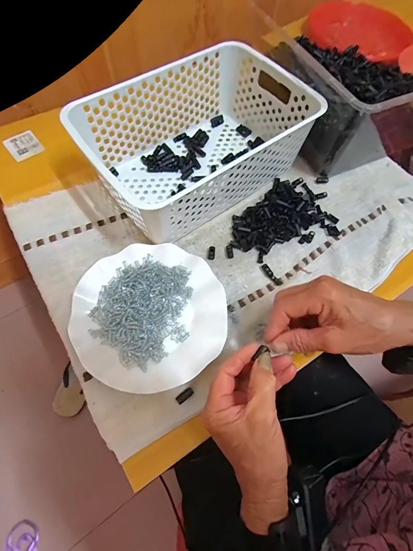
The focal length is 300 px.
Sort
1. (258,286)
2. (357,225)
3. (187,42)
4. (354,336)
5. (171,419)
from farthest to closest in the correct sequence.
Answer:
1. (187,42)
2. (357,225)
3. (258,286)
4. (171,419)
5. (354,336)

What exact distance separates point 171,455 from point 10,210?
400 millimetres

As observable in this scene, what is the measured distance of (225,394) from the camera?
0.283m

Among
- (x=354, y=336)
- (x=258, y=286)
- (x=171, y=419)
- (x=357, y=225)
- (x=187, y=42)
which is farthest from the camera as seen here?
(x=187, y=42)

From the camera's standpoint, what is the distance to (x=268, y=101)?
18.63 inches

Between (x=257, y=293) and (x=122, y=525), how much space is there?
66.8cm

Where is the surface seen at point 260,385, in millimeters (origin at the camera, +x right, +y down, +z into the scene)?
(49, 101, 272)

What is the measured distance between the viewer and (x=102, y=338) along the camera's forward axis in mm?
353

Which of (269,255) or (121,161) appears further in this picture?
(121,161)

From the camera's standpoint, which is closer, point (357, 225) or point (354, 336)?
point (354, 336)

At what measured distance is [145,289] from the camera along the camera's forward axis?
1.232ft

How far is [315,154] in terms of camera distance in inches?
20.18

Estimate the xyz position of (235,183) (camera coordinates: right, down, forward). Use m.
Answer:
(0.039, -0.122, 0.394)

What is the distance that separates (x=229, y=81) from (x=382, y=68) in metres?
0.301

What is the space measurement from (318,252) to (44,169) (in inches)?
17.52

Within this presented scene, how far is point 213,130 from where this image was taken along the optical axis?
53.0 cm

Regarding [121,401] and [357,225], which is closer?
[121,401]

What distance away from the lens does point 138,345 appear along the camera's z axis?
1.149ft

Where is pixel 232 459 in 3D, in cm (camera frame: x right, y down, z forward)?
(2.3, 16.5, 26.5)

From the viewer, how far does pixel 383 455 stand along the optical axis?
367 millimetres

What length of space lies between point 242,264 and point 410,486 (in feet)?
1.069

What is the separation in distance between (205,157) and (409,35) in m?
0.608

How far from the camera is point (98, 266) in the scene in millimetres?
388
